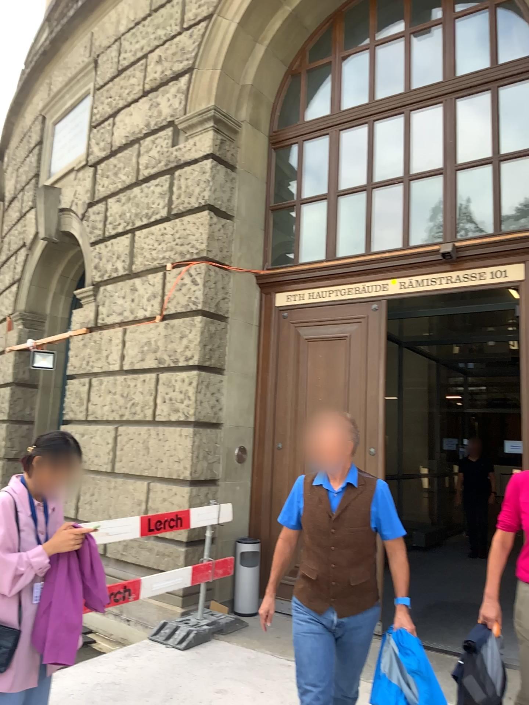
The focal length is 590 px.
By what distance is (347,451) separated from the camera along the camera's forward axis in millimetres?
2719

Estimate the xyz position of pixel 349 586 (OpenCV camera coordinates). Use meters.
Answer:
(0.38, 1.06, 2.64)

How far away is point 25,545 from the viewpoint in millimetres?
2234

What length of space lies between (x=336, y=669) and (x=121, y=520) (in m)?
2.08

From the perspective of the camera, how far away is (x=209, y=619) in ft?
15.8

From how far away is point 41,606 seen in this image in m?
2.18

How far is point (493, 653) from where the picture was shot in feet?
8.81

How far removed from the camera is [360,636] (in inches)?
105

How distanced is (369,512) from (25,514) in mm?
1466

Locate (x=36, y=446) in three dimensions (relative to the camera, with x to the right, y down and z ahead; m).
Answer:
(-0.91, 0.38, 2.33)

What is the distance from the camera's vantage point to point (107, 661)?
13.3ft

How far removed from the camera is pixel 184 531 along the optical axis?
14.8 feet

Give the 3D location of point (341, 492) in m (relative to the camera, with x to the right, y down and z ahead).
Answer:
(0.35, 0.65, 2.69)

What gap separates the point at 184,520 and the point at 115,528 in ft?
2.02

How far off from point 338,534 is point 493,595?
0.82 metres

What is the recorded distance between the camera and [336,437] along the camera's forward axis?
2691 mm
